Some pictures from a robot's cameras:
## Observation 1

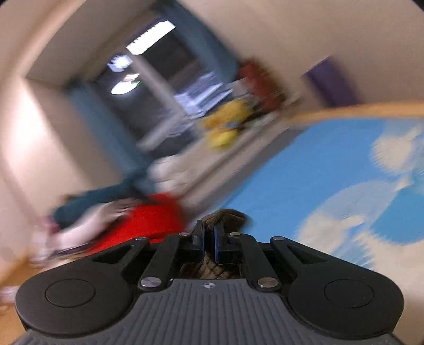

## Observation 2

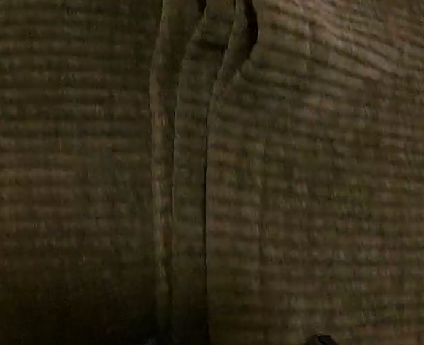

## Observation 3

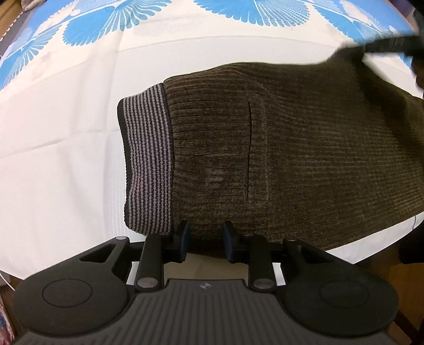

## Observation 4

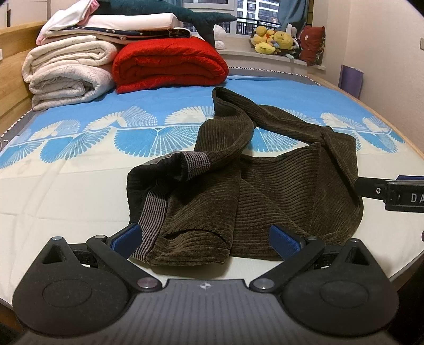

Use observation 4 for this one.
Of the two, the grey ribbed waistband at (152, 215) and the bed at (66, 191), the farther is the bed.
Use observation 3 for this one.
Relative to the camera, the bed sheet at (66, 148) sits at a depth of 8 in.
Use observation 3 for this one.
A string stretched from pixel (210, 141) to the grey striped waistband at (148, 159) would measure 2 in.
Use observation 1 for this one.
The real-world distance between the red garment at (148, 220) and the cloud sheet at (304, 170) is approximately 28 in.
